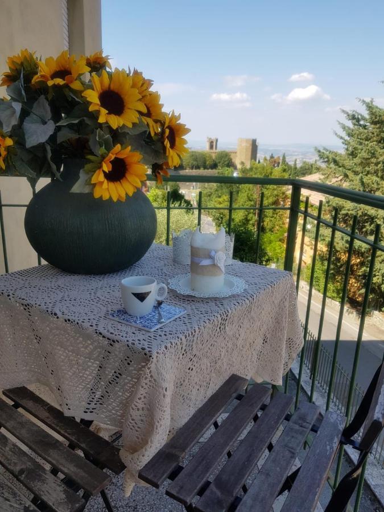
Camera-to-white coffee cup @ (141, 294) range?
(A) 90.2cm
(B) 44.9cm
(C) 22.3cm
(D) 11.1cm
(A) 90.2cm
Is the pillar candle @ (207, 261) out past 60cm from the camera?
(A) Yes
(B) No
(A) Yes
How far apart are the white plate under candle @ (224, 291) and the dark green ceramic vase @ (88, 226) in real space, point to point?
(A) 35.1cm
(B) 95.2cm
(C) 156.8cm
(D) 57.8cm
(A) 35.1cm
How far is the dark green ceramic vase @ (88, 226) from where the picture was taken?
(A) 472.7cm
(B) 221.7cm
(C) 104.0cm
(C) 104.0cm
How distant is the pillar candle @ (207, 261) from the point at (93, 247)?
(A) 8.9cm
(B) 13.0cm
(C) 19.0cm
(D) 27.7cm
(D) 27.7cm
I need the actual distance from the white coffee cup @ (141, 294) to the point at (85, 271), not the on-screen one.
(A) 27.8cm
(B) 55.2cm
(A) 27.8cm
Please report the distance between the lens and the white plate under candle @ (224, 291).
(A) 103.5cm
(B) 53.1cm
(A) 103.5cm
